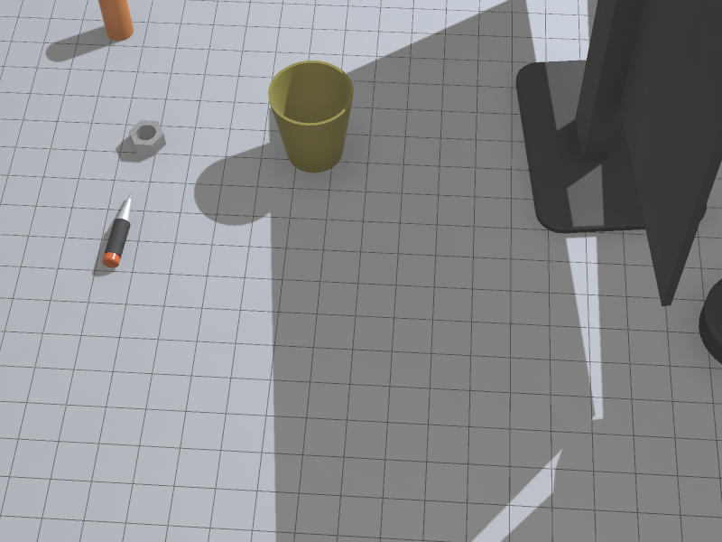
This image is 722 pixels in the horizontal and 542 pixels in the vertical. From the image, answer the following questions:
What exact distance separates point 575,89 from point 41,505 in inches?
26.90

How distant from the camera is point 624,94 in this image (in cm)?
124.0

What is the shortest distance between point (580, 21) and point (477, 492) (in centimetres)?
57.7

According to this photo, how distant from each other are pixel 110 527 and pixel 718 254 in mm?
630

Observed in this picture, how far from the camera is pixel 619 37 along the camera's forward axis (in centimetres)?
117.4

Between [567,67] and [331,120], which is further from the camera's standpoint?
[567,67]

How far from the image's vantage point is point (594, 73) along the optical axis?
1.24 m

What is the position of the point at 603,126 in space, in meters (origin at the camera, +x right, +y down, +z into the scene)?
(0.238, -0.142, 1.278)

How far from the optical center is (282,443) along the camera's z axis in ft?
3.83

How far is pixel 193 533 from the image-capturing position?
1121 mm

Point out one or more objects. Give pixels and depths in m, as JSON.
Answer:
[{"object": "cup", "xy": [311, 103], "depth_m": 1.333}, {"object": "monitor", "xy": [661, 121], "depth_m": 1.106}]

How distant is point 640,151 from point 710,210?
155 millimetres

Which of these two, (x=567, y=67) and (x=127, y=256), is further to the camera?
(x=567, y=67)

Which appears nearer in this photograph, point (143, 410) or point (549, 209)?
point (143, 410)

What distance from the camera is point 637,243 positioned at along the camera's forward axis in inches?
50.35

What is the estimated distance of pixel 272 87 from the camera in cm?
127.7

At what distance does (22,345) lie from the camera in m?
1.23

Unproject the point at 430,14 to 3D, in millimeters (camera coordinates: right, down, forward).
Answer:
(78, -285, 1451)
